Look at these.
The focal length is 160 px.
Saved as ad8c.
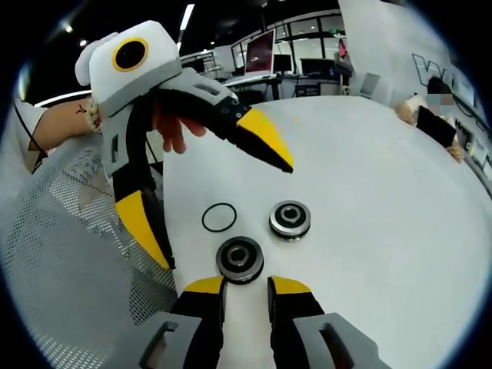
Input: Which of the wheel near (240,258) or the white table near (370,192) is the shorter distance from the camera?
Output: the wheel
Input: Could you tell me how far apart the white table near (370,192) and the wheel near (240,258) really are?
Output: 19.8 cm
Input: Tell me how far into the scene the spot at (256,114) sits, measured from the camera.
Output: 10.3 cm
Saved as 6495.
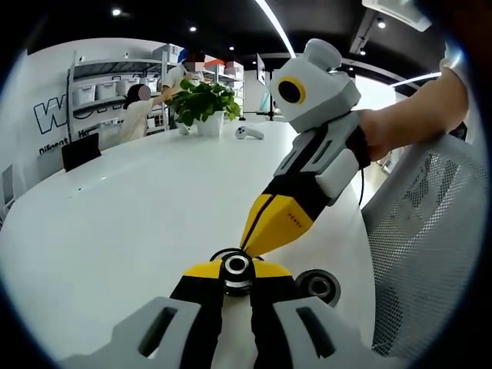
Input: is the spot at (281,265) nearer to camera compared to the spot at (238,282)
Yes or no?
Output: no
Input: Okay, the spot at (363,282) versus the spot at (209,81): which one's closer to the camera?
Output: the spot at (363,282)
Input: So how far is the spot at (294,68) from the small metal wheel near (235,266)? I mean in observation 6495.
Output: 17.3 cm
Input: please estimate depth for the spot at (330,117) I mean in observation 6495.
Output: 11.5 cm
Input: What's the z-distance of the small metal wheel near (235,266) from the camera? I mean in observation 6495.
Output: 12.5 cm
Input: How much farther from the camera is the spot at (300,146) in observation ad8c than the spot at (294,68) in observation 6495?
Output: 18.8 cm
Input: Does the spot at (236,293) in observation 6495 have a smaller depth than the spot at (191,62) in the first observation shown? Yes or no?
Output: yes
